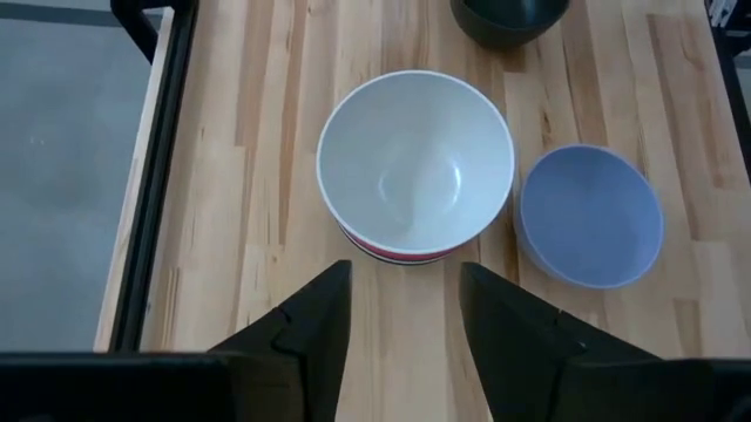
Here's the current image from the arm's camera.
To reach the black bowl seen at (499, 29) from the image centre, should the gripper move away from or towards the image's left edge? away from
To tow the black bowl seen at (499, 29) closer to the centre of the photo, which side of it should the rope be tied to, left or right? left
